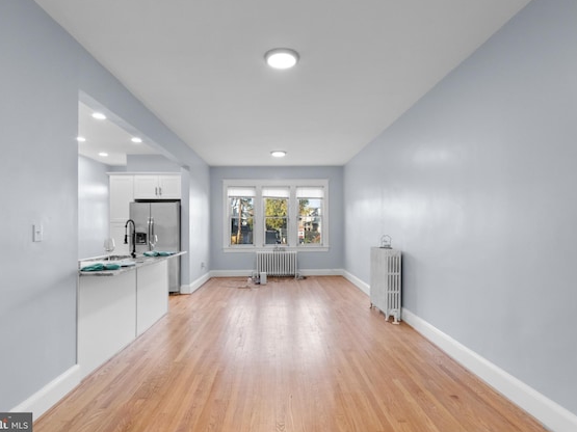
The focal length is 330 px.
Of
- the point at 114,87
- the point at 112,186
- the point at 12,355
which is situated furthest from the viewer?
the point at 112,186

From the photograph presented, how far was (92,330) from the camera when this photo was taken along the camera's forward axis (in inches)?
115

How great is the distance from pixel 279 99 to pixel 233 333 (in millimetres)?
2763

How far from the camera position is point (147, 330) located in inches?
160

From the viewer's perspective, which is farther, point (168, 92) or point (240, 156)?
point (240, 156)

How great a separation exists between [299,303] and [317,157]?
10.6ft

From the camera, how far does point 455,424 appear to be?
210cm

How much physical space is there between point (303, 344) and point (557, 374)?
2175 mm

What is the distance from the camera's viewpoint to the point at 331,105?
13.2 feet

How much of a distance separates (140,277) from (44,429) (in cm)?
205

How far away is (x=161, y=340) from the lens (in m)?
3.75

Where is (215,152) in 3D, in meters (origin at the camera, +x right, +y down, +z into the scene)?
(-1.41, -1.24, 6.49)

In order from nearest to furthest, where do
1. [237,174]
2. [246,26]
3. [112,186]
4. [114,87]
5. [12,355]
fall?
[12,355], [246,26], [114,87], [112,186], [237,174]

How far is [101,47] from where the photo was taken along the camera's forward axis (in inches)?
107

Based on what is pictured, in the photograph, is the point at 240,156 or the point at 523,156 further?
the point at 240,156

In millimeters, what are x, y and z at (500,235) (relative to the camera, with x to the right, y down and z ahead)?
(1594, 144, 2488)

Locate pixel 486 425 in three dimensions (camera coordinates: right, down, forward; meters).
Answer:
(1.24, 1.31, 2.08)

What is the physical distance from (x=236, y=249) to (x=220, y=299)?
2.48 metres

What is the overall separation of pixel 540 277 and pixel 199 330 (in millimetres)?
3439

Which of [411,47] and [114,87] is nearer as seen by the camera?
[411,47]

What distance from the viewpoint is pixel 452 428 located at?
2.06 metres

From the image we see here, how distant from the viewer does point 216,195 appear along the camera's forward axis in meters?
8.09

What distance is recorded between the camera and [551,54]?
2.03 meters
